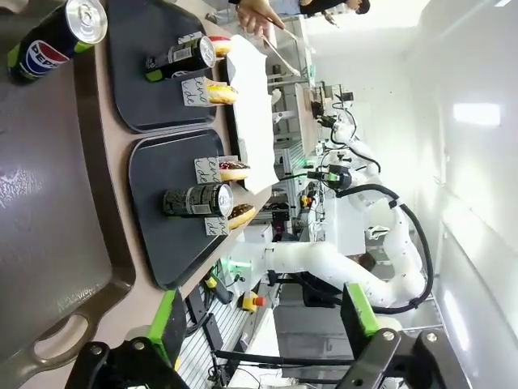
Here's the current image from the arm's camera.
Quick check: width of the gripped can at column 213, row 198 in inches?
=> 1.8 inches
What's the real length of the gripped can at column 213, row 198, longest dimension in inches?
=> 4.6 inches
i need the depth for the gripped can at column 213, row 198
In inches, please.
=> 17.1 inches
